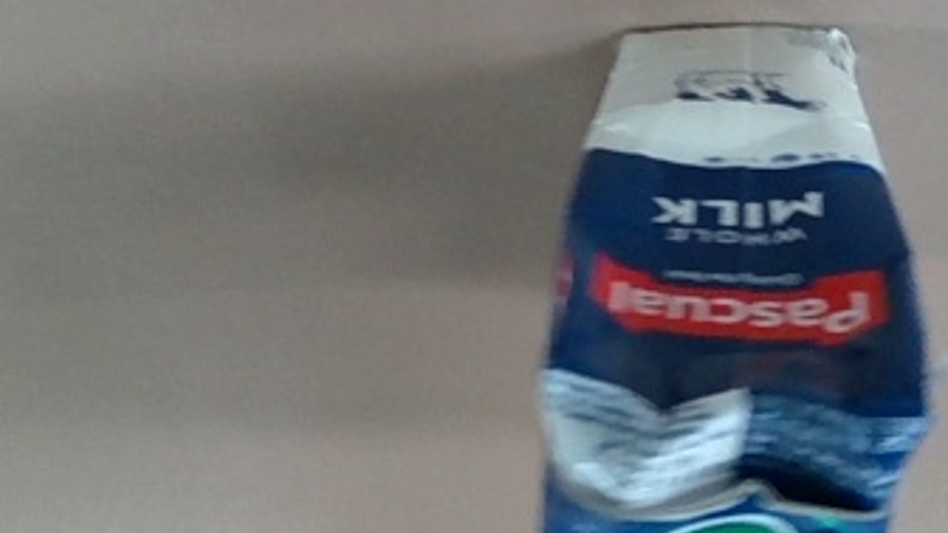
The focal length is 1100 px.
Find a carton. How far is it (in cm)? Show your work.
Position in the image: (729, 334)
Opposite edges: (548, 336), (925, 355)
Size in the image = √((925 - 548)² + (355 - 336)²) = 377 px
Physical size ≈ 6.8 cm
Depth = focal length × physical size / size in the image = 1100 × 6.8 / 377 = 19.8 cm
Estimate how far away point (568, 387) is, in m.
0.189
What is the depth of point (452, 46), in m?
0.368
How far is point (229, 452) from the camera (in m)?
0.457
